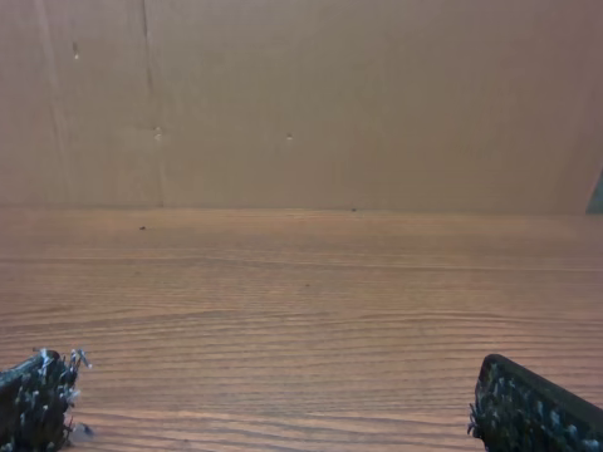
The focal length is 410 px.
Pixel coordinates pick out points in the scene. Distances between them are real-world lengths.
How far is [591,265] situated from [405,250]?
8.56 inches

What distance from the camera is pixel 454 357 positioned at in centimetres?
35.7

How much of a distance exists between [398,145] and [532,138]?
192mm

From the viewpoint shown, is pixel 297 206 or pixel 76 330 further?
pixel 297 206

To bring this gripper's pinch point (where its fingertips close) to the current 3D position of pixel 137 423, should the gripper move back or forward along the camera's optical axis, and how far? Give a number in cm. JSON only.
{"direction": "forward", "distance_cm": 19.0}

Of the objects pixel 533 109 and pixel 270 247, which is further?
pixel 533 109

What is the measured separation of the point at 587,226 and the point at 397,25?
15.44 inches

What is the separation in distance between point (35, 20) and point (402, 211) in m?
0.575

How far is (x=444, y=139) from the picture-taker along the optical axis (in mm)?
599

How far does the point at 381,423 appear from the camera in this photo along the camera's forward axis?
296 millimetres

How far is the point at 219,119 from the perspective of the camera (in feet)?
1.888

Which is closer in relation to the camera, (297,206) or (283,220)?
(283,220)

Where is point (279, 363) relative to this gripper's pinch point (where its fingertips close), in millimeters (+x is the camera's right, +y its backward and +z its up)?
(-14, -249, -82)

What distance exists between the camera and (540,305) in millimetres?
429

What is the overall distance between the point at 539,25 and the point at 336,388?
0.527 metres

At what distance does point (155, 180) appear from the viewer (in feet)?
2.000

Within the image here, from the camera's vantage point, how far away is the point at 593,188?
2.089 feet

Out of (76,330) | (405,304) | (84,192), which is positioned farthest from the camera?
(84,192)

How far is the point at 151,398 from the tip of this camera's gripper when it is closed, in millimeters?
257

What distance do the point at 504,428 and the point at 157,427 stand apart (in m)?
0.265

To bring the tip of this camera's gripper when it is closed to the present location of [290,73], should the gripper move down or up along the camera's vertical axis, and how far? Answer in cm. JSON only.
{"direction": "up", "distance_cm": 24.2}

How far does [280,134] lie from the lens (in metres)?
0.588

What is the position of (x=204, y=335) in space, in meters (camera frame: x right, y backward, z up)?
(-0.090, -0.370, -0.101)

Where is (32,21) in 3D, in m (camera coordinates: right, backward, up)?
(-0.356, -0.514, 0.270)

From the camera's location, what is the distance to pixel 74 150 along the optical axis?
23.05 inches

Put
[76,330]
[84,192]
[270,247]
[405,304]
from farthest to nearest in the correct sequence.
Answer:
[84,192] → [270,247] → [405,304] → [76,330]

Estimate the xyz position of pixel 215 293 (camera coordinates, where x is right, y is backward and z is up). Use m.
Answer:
(-0.092, -0.429, -0.071)
